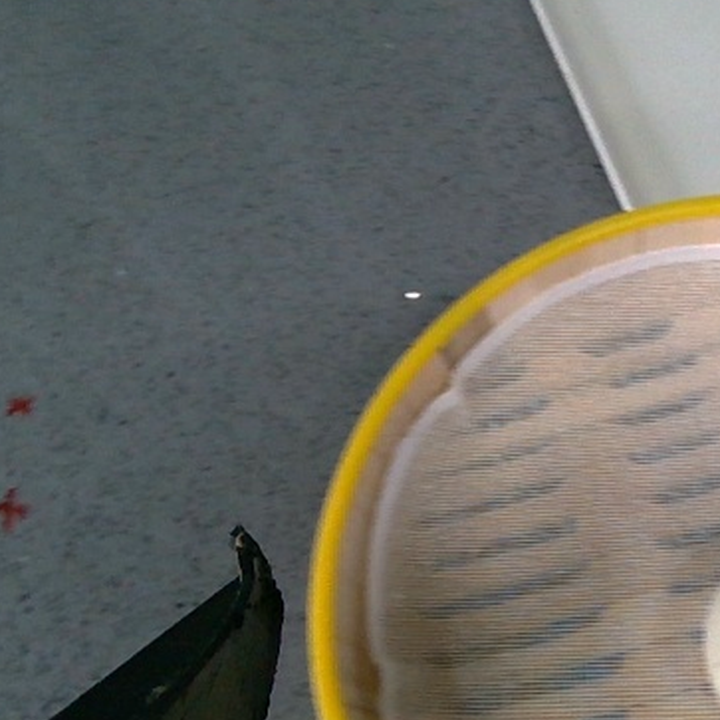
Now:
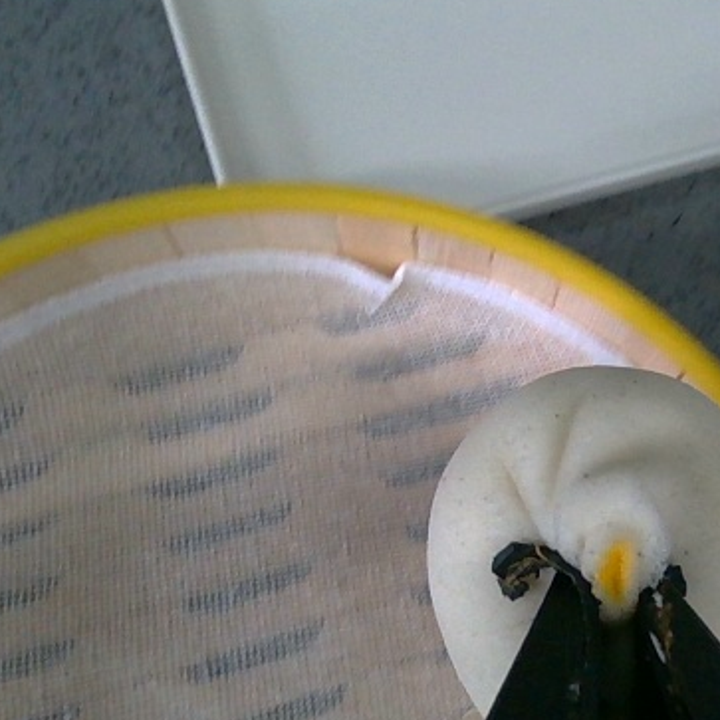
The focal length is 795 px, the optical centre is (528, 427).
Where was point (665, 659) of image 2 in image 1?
on the gripper
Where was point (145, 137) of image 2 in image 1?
[556, 188]
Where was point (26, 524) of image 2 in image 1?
[531, 444]
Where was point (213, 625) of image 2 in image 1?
[665, 515]
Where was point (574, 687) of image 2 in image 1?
on the gripper
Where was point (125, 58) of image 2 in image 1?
[535, 134]
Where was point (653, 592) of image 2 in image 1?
on the gripper
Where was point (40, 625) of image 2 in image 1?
[546, 512]
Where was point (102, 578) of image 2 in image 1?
[584, 481]
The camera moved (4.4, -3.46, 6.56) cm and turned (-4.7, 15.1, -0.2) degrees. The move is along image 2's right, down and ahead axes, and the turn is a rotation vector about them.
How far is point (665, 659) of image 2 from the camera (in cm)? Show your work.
Same point in image 1: it moves with the camera, so can't triangulate
Depth ≈ 7.9 cm
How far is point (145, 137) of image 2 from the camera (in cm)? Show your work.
Same point in image 1: (556, 188)
Lens distortion: small
Corrected for the turn = (556, 188) rotated by (4.7, -15.1, 0.2) degrees = (342, 107)
Disparity in x = 342 − 145 = 197 px
Pixels from centre = 342 − 528 = -186 px
Depth = (focal length × move right − pixels from centre × move ahead) ÷ disparity = (795 × 4.4 − (-186) × 6.56) ÷ 197 = (3498 − (-1220.16)) ÷ 197 = 4718.16 ÷ 197 = 24.0 cm
